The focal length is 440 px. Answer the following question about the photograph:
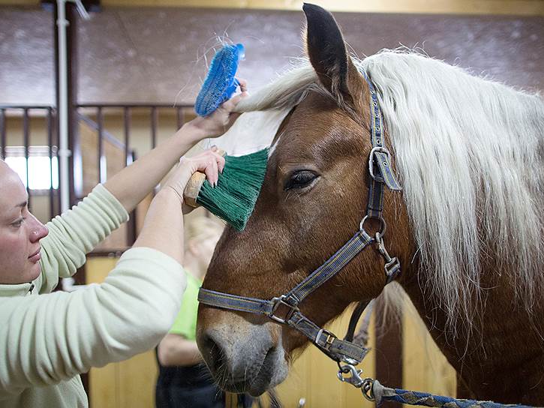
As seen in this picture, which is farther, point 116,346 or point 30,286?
point 30,286

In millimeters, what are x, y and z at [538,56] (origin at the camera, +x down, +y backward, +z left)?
(-1316, -3929, -2376)

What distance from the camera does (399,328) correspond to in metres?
2.63

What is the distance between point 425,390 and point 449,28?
2571 millimetres

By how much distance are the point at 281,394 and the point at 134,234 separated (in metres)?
1.91

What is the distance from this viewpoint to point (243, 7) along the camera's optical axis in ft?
8.50

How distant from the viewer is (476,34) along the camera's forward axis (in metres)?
3.40

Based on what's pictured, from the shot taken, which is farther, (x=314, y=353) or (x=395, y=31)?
(x=395, y=31)

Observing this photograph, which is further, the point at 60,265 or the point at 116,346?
the point at 60,265

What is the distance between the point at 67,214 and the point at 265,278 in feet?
2.02

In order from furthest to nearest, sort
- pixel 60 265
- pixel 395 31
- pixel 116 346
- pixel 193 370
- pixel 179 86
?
1. pixel 179 86
2. pixel 395 31
3. pixel 193 370
4. pixel 60 265
5. pixel 116 346

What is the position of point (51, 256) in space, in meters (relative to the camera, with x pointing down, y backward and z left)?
(0.13, -1.11, 0.56)

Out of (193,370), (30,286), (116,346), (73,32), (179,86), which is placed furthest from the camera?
(179,86)

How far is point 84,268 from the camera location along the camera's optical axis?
104 inches

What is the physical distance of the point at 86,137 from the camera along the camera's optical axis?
5.48 meters

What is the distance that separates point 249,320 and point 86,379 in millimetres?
2141

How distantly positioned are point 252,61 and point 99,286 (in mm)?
4021

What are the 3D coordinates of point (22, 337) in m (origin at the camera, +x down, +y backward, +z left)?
(0.19, -0.63, 0.36)

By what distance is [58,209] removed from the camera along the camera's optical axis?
2923 millimetres

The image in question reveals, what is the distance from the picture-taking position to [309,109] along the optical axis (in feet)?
3.39

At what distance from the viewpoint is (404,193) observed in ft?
3.14

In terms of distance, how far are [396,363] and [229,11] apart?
8.03 ft

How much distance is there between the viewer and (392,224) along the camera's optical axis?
3.14ft
